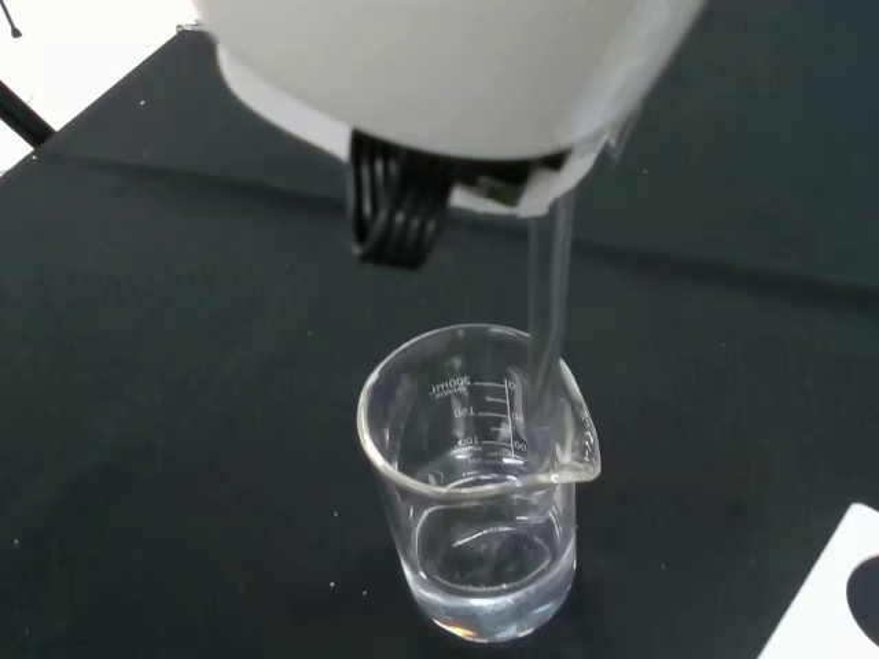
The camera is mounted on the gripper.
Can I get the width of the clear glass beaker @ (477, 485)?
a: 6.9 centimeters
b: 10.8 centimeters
a
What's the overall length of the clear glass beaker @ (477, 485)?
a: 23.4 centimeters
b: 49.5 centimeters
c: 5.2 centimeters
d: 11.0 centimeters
d
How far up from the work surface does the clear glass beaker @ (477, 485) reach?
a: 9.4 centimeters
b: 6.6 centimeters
a
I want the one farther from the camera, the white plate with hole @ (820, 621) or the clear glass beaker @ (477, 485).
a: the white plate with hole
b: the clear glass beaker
b
